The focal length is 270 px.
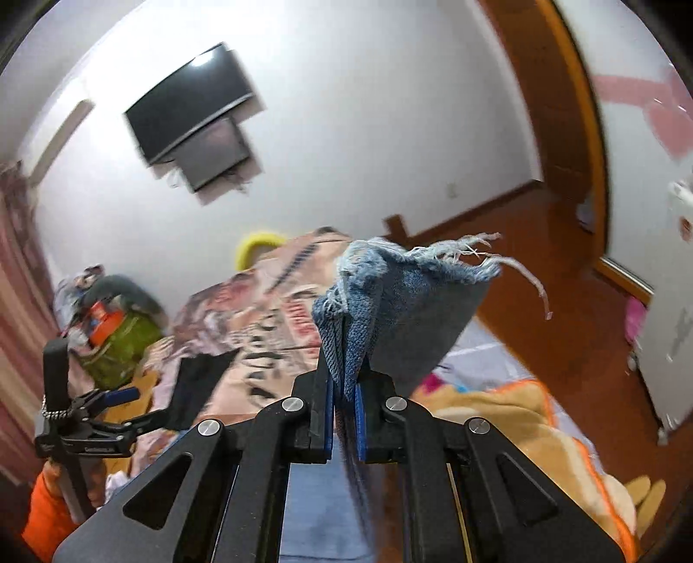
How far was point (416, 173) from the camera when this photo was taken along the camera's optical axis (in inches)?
59.71

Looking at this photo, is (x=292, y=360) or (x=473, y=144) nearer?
(x=292, y=360)

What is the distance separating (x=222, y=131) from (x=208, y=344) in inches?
44.00

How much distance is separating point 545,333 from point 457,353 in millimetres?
731

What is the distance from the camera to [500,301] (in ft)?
3.42

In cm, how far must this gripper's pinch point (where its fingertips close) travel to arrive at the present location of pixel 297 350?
38.0

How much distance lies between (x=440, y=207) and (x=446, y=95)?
776 mm

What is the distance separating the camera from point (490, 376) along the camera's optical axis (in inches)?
13.31

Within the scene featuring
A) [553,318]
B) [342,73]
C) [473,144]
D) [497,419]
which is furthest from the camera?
[473,144]

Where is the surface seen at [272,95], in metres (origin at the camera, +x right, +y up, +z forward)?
(-0.372, 1.064, 1.161)

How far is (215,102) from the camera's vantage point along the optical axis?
1.07 metres

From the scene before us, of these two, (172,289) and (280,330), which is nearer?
(280,330)

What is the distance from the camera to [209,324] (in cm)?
77.2

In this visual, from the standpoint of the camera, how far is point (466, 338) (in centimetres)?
41.1

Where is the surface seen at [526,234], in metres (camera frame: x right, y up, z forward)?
(1.119, 0.323, 1.287)

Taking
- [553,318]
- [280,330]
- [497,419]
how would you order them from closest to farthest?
1. [497,419]
2. [280,330]
3. [553,318]

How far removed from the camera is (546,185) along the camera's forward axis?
1496mm

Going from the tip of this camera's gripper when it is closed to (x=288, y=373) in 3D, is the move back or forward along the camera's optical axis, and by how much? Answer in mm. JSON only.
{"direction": "forward", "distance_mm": 316}

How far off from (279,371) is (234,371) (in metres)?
0.11

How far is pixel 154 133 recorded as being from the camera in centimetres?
106.2

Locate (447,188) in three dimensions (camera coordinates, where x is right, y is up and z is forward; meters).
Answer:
(0.720, 0.666, 1.591)

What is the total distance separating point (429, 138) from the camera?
55.62 inches

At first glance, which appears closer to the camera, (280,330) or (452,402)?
(452,402)

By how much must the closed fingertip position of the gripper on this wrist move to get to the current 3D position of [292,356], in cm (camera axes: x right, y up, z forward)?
(-8.7, -8.9, 34.7)

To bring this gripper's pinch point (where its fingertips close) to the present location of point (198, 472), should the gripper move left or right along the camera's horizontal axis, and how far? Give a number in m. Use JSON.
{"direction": "left", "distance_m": 0.040}

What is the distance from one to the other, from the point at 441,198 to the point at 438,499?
5.985ft

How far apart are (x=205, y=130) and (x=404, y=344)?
1.54 metres
